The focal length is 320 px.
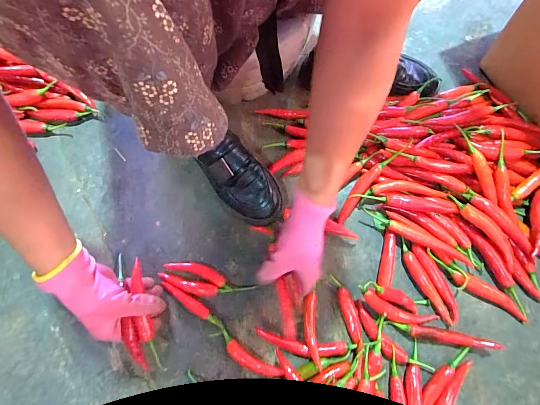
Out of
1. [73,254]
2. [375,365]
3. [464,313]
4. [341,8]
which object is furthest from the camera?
[464,313]

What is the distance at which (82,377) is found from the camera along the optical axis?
0.465 m

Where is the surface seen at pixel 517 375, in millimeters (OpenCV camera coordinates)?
(370, 259, 474)

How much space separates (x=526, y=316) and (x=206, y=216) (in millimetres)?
511

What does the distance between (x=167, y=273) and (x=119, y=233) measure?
0.346 feet

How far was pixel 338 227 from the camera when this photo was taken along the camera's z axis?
0.503 m

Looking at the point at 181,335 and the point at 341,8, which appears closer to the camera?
the point at 341,8

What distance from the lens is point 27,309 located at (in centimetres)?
48.8

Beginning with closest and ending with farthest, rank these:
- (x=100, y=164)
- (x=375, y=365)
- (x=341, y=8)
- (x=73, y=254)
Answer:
(x=341, y=8) → (x=73, y=254) → (x=375, y=365) → (x=100, y=164)

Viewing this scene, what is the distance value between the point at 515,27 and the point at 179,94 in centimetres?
54.1

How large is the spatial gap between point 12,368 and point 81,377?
0.098 meters

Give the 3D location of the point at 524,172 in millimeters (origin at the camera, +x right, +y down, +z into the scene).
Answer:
(417, -50, 520)

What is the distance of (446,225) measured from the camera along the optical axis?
50.6 cm

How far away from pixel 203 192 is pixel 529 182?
52.6 cm

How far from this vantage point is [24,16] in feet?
0.490

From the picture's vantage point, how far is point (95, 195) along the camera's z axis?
54.1cm

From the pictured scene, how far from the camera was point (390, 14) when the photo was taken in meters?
0.262

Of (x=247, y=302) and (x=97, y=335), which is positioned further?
(x=247, y=302)

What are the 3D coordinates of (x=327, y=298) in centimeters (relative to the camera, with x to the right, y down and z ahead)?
(8.9, 14.7, 49.1)

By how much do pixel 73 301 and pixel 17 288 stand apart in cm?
19.4

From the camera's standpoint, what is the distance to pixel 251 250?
50.7 cm

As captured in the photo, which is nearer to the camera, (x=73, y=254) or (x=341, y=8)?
(x=341, y=8)

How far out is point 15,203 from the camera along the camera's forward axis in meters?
0.310
